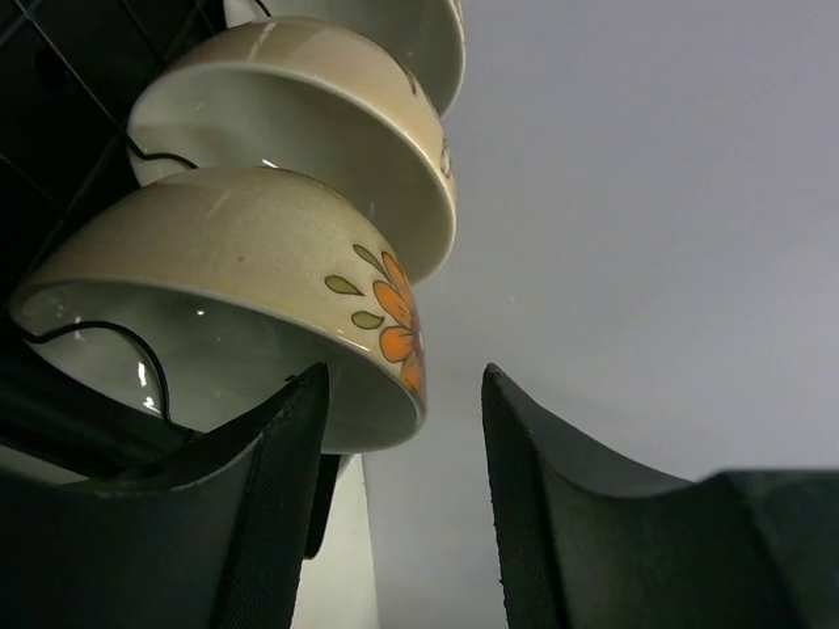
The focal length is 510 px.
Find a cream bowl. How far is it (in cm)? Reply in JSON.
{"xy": [249, 274], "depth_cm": 10.8}
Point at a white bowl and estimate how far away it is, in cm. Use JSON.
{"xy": [421, 32], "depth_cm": 22.7}
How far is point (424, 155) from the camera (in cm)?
15.6
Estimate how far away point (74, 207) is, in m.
0.18
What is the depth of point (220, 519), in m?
0.07
